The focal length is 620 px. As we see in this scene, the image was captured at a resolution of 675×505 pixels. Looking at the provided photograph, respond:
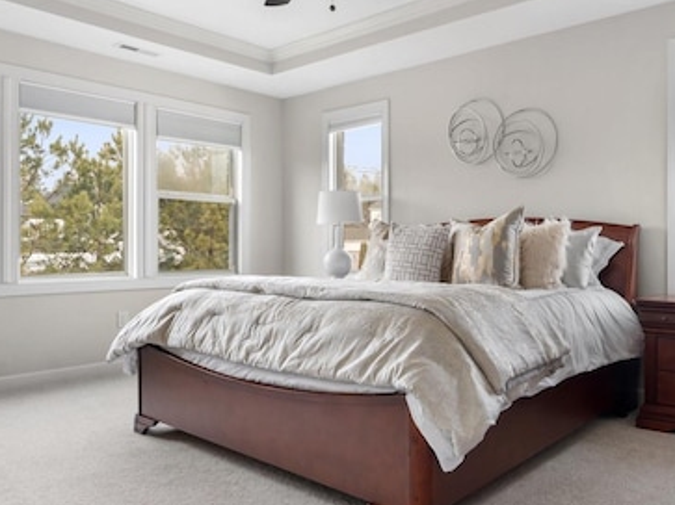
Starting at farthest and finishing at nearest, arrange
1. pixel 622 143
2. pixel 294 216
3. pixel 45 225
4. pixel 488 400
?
pixel 294 216, pixel 45 225, pixel 622 143, pixel 488 400

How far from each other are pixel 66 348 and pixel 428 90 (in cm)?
333

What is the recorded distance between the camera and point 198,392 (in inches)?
118

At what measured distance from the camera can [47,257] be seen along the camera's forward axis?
185 inches

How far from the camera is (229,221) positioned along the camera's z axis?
577 cm

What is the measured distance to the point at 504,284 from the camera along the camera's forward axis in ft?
10.9

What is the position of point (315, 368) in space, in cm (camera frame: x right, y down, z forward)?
(-8, 44, 235)

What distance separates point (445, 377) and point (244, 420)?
106 cm

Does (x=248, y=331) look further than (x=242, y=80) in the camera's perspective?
No

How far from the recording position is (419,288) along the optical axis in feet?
8.54

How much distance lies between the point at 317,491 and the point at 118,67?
377 centimetres

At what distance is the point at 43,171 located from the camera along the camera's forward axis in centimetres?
467

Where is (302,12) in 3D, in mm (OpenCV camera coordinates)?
(-232, -1662, 4319)

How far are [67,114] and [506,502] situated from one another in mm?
4040

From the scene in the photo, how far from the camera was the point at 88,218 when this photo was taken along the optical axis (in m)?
4.91

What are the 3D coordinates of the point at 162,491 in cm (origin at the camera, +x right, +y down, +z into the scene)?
(-69, 95, 255)

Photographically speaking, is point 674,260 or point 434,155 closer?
point 674,260

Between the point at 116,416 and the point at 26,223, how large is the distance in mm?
1731

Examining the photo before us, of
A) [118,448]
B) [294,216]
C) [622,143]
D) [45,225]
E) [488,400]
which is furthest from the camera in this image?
[294,216]

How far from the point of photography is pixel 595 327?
305 cm

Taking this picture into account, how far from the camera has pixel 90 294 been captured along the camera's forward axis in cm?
481

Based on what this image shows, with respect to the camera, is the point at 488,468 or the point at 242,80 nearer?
the point at 488,468

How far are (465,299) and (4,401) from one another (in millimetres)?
3147
